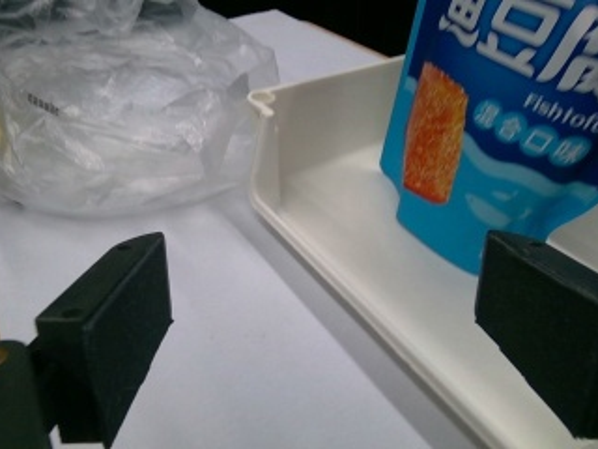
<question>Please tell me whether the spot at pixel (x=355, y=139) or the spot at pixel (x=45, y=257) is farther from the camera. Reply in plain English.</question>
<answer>The spot at pixel (x=355, y=139) lies farther out.</answer>
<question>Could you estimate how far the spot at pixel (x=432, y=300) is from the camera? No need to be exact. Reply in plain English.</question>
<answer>Around 26 cm.</answer>
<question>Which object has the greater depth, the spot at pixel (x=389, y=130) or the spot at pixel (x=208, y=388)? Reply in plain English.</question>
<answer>The spot at pixel (x=389, y=130).</answer>
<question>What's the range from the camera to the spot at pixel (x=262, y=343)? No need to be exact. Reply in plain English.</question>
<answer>Depth: 23 cm.</answer>
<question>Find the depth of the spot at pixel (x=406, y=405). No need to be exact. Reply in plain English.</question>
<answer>I'd estimate 21 cm.</answer>
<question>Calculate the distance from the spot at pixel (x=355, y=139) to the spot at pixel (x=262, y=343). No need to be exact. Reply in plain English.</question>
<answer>Around 20 cm.</answer>
